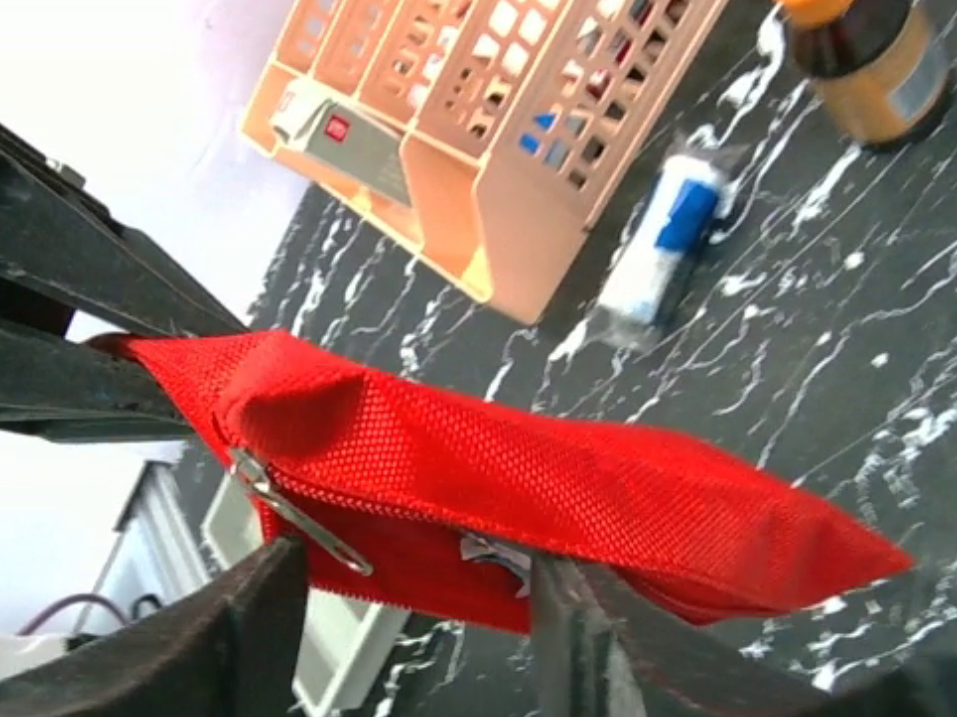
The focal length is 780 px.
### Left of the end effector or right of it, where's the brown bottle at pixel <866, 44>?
right

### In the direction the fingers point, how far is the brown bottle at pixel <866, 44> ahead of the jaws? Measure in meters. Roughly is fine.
0.22 m in the pointing direction.

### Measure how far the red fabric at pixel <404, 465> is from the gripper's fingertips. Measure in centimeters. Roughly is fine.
My estimate: 3 cm.

